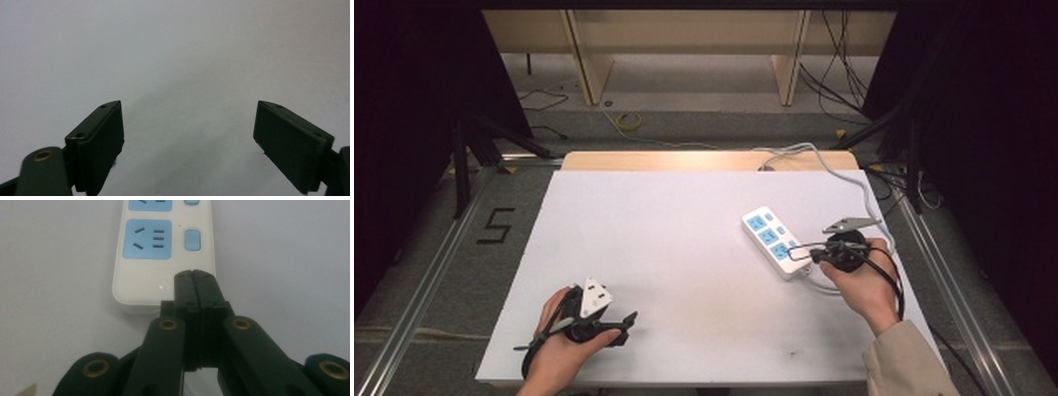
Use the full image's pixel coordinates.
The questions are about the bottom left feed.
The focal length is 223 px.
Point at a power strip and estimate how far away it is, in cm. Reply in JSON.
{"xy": [163, 228], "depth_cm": 16.7}
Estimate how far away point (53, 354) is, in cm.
15.7
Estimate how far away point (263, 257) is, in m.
0.193
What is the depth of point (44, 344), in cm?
16.0
